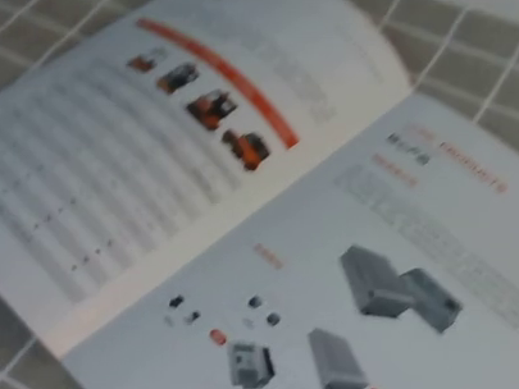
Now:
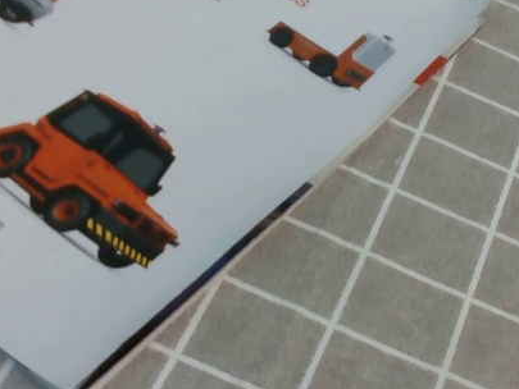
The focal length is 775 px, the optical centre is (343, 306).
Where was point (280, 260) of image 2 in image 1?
out of view
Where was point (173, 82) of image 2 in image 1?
[402, 353]
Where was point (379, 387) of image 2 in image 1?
out of view
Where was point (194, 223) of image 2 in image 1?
out of view
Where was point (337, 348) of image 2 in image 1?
out of view
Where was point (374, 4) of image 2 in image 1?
out of view
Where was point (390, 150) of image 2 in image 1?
out of view
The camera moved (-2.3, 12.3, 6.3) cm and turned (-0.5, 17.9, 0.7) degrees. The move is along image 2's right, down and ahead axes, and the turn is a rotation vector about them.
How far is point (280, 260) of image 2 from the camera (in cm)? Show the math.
Match in image 1: out of view, so can't triangulate
Depth ≈ 31.7 cm
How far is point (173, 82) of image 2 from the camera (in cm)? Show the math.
Match in image 1: (402, 353)
Lens distortion: small
Corrected for the turn = (402, 353) rotated by (0.5, -17.9, -0.7) degrees = (157, 348)
Parallax in y = 348 − 82 = 266 px
Pixels from centre = 348 − 306 = 42 px
Depth = (focal length × move down − pixels from centre × move ahead) ÷ parallax = (775 × 12.3 − 42 × 6.3) ÷ 266 = (9532.5 − 264.6) ÷ 266 = 9267.9 ÷ 266 = 34.8 cm
